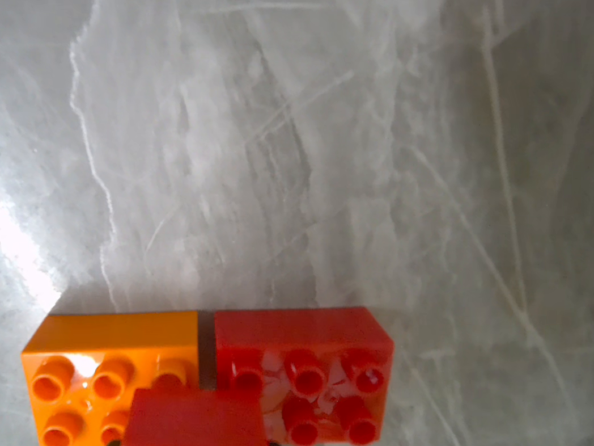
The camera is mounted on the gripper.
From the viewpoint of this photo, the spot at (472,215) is 5 inches away.
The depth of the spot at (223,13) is 4 inches.
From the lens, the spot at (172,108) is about 4 inches away.
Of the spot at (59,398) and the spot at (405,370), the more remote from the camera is the spot at (405,370).
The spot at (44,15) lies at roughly 3 inches from the camera.
